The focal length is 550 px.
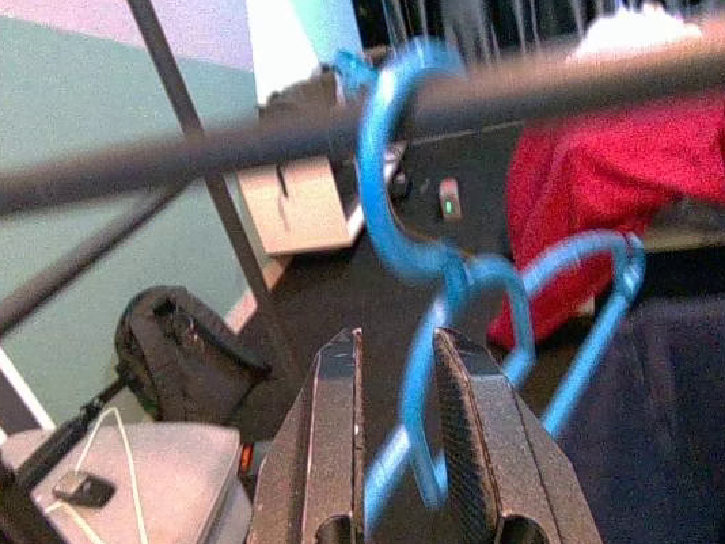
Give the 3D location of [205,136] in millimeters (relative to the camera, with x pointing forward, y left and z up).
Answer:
(153, 44, 38)

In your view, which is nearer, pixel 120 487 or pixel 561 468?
pixel 561 468

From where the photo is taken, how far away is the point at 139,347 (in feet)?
4.426

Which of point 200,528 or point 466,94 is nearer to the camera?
point 466,94

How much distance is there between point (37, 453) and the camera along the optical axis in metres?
0.943

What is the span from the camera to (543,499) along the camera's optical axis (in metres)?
0.068

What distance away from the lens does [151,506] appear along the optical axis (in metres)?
0.820

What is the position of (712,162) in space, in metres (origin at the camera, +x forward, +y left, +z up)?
(1.135, -0.716, 0.226)

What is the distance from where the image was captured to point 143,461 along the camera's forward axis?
90.9 cm

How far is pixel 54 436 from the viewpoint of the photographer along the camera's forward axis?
3.203 ft

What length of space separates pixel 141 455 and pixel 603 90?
0.976 m

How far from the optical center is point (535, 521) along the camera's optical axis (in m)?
0.066

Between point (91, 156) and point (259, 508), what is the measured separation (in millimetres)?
138

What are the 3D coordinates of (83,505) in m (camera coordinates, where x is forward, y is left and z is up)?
(0.840, 0.435, -0.364)

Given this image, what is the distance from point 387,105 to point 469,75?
25 mm

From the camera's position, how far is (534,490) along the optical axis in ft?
0.226

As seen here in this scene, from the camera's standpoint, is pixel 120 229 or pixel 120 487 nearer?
pixel 120 229

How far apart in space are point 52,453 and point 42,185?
3.154ft

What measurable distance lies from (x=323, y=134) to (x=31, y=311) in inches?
9.22

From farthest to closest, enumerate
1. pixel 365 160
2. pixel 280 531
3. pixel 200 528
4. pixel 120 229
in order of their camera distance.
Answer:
pixel 200 528 → pixel 120 229 → pixel 365 160 → pixel 280 531

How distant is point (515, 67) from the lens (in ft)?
0.429

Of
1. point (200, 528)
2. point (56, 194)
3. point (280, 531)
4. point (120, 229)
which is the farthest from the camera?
point (200, 528)

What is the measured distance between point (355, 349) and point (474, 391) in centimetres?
2.2
